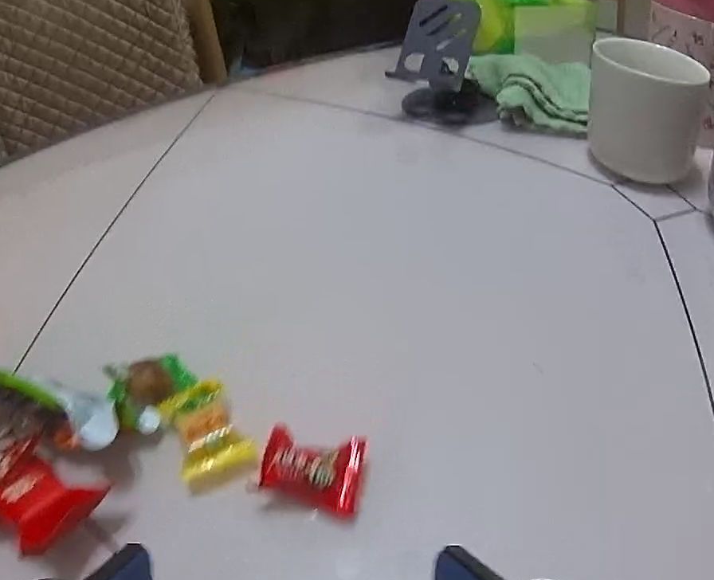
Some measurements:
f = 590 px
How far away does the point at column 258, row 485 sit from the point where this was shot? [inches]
9.1 in
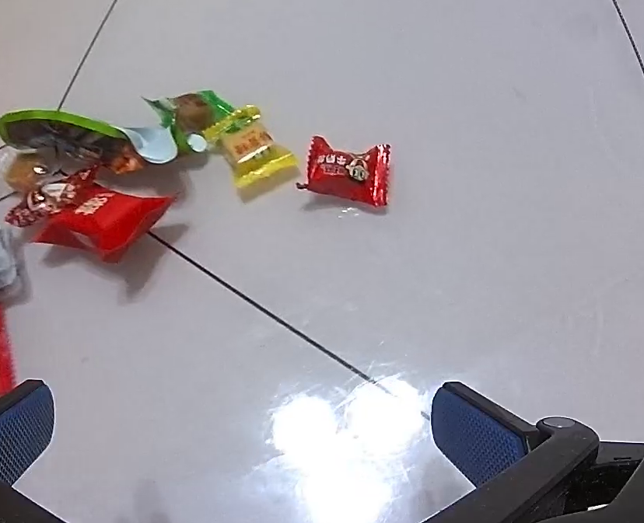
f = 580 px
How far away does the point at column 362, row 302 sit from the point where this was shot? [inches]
9.9 in
